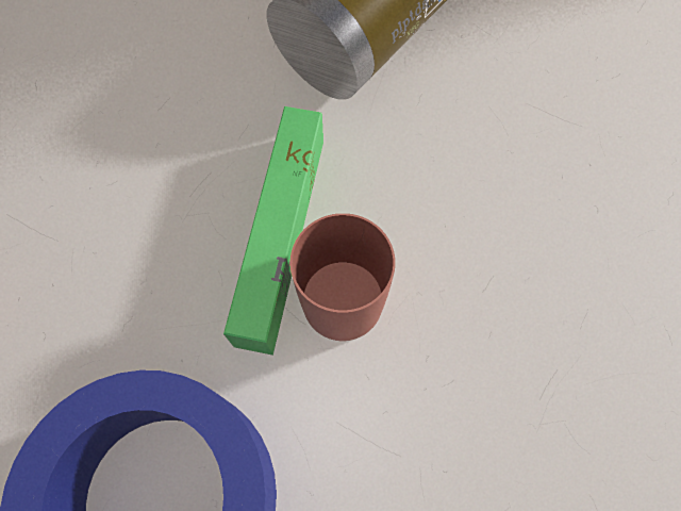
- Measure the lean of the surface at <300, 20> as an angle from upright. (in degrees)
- 0 degrees
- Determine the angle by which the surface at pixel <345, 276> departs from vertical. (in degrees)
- 90 degrees
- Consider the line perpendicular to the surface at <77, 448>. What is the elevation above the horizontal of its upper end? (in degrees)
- 0 degrees
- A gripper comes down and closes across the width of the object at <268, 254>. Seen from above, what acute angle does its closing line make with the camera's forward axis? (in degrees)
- 79 degrees
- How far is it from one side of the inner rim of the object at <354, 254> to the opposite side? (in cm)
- 5 cm
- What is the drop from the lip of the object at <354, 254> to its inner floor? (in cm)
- 6 cm
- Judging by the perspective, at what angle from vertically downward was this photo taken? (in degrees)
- 20 degrees
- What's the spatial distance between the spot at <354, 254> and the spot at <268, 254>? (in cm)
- 5 cm
